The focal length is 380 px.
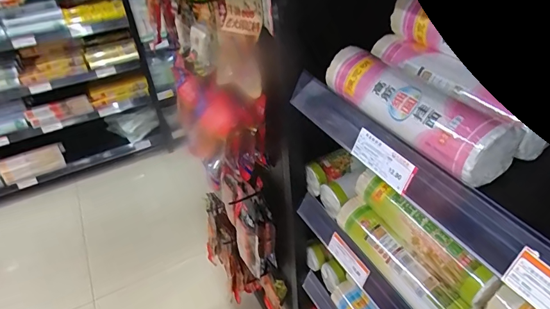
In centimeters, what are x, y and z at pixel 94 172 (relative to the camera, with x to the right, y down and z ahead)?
(-98.1, 9.9, 206.3)

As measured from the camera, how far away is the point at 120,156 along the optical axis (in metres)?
2.108

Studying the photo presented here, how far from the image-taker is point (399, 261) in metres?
0.546

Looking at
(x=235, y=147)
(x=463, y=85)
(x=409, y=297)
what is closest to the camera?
(x=463, y=85)

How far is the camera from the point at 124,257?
163.5cm

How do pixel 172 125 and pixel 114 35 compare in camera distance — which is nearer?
pixel 114 35

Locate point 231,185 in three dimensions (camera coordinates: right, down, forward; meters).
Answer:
(-0.113, 0.080, 0.976)

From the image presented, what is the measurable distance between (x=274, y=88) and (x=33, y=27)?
1.283 m

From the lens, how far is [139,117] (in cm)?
206.5

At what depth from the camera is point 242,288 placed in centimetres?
117.9

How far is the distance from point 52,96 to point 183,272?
96.9 centimetres

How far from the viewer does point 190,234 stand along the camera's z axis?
6.284 ft

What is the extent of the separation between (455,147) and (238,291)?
967 mm

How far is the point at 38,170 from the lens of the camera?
6.204 feet

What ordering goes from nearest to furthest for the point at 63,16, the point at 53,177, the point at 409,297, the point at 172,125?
1. the point at 409,297
2. the point at 63,16
3. the point at 53,177
4. the point at 172,125

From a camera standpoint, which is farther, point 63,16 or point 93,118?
point 93,118

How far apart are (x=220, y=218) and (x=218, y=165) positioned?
524mm

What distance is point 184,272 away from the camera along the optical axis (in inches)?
68.25

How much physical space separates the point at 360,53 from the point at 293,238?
487 mm

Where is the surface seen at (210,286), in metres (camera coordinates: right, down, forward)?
(-0.285, 0.582, 1.678)

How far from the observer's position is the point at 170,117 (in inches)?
88.13

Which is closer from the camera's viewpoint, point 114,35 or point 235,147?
point 235,147

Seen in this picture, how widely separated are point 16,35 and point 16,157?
0.630 m
